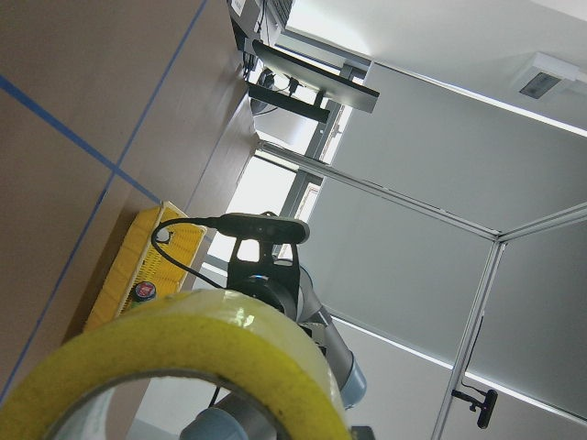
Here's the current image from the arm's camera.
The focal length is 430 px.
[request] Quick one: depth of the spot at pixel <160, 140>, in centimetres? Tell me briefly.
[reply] Relative to the camera, the spot at pixel <160, 140> sits at a depth of 79.4 cm.
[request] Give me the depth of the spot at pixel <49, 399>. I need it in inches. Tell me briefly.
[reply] The camera sees the spot at pixel <49, 399> at a depth of 4.5 in.
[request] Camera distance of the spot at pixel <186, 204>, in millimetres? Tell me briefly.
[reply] Relative to the camera, the spot at pixel <186, 204> sits at a depth of 1070 mm.
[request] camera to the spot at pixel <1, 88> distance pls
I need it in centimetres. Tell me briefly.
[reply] Along the camera's viewing axis, the spot at pixel <1, 88> is 42.0 cm out.
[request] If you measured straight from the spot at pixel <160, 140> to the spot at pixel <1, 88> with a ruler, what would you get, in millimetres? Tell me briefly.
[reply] distance from the spot at pixel <160, 140> to the spot at pixel <1, 88> is roughly 377 mm
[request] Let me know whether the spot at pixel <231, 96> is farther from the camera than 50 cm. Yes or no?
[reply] yes
